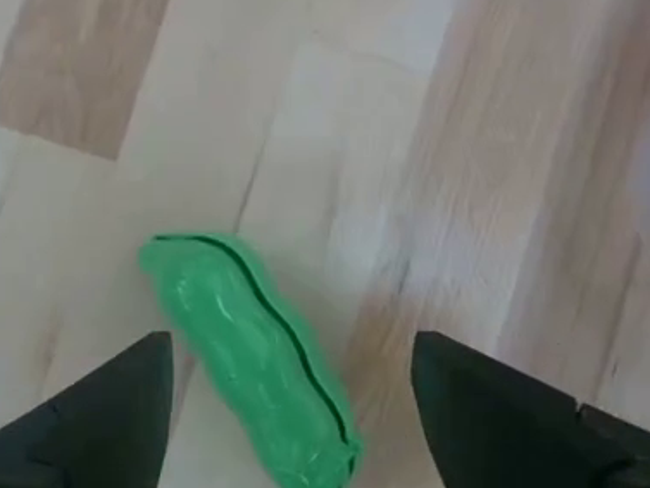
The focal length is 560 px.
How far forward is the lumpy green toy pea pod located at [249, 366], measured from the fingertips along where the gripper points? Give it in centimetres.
around 3.4 centimetres
